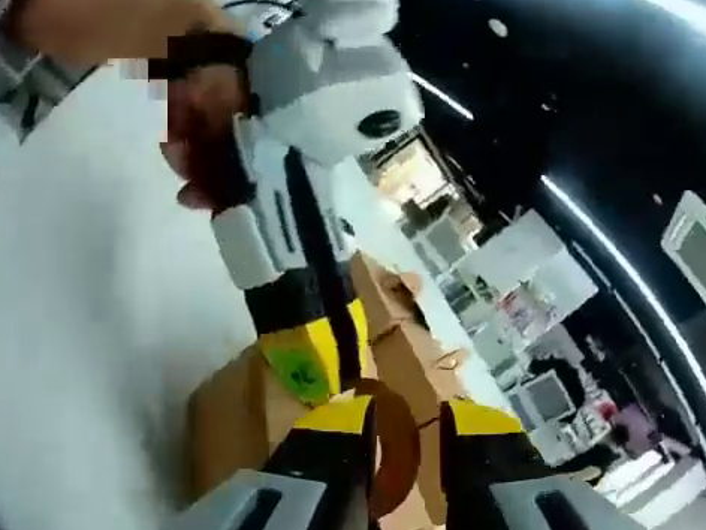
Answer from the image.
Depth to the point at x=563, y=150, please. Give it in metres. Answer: Seen from the camera, the point at x=563, y=150 lies at a depth of 2.73 m.
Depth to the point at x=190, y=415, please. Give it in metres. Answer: Seen from the camera, the point at x=190, y=415 lies at a depth of 0.16 m.
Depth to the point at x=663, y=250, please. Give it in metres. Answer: Seen from the camera, the point at x=663, y=250 lies at a depth of 1.88 m.
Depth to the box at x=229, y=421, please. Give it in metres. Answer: Seen from the camera, the box at x=229, y=421 lies at a depth of 0.14 m.
